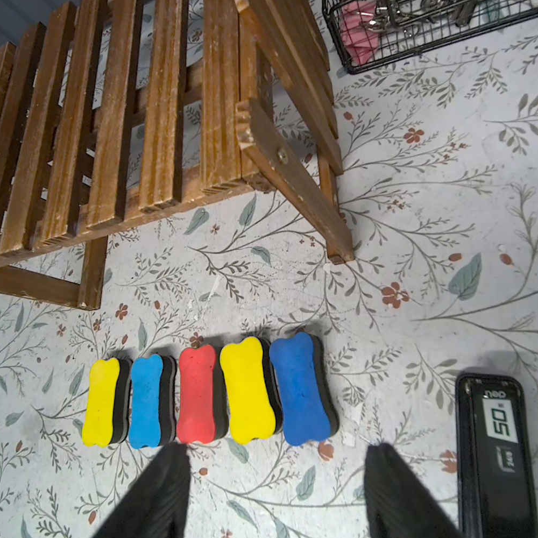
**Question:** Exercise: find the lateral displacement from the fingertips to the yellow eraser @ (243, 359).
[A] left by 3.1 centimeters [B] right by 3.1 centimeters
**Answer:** A

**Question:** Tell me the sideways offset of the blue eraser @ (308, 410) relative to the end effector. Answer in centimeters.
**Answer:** Right by 1.9 centimeters.

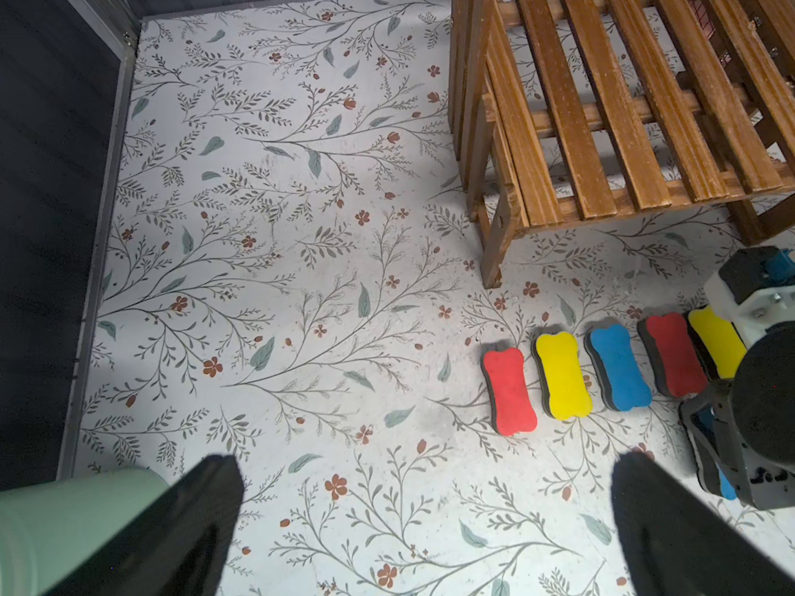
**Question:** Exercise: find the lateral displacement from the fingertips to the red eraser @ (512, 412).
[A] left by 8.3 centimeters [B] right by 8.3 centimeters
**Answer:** B

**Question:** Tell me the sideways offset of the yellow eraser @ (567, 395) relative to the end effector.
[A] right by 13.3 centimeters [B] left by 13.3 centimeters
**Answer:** A

